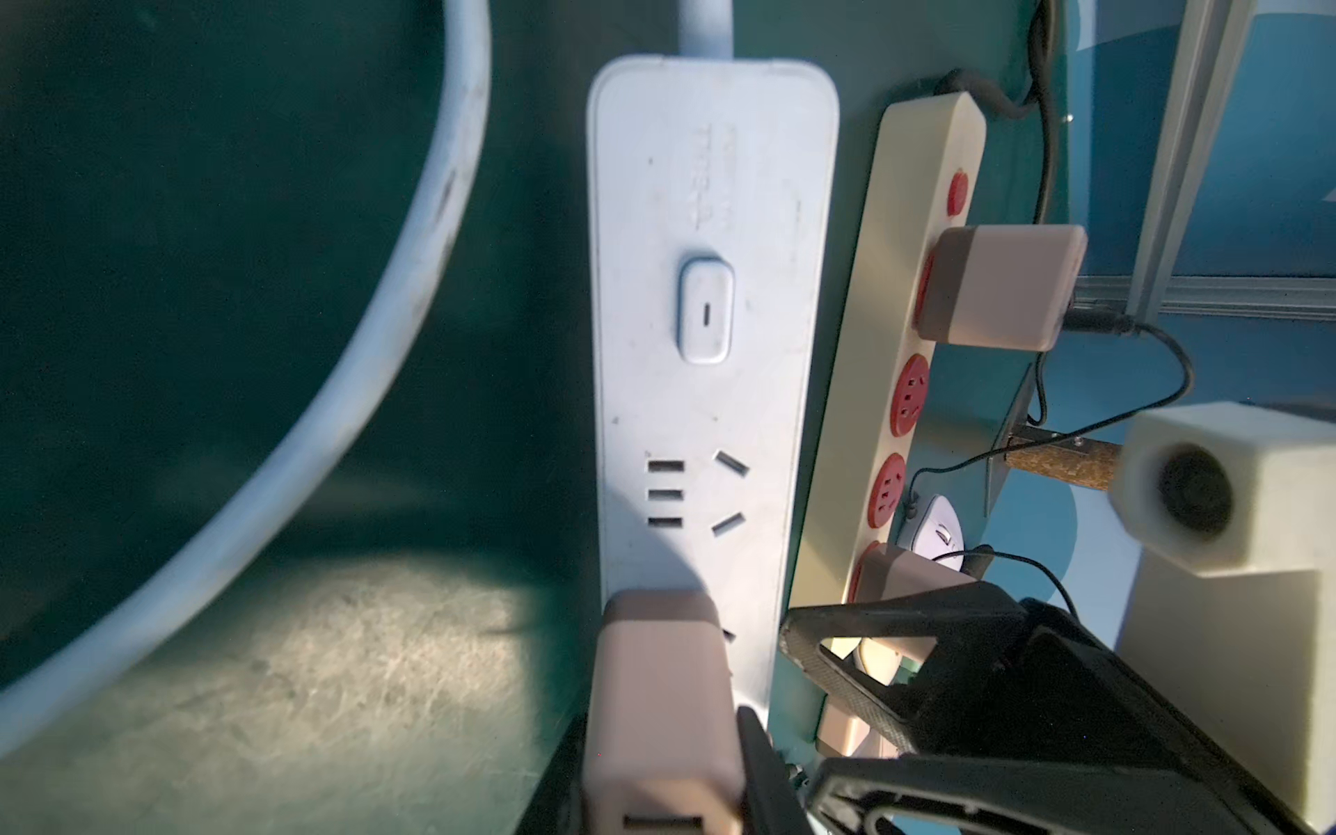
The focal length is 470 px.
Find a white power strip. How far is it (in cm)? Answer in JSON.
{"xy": [712, 137], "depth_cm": 7.4}
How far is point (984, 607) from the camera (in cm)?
15.8
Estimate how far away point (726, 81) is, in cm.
7.2
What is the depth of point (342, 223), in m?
0.08
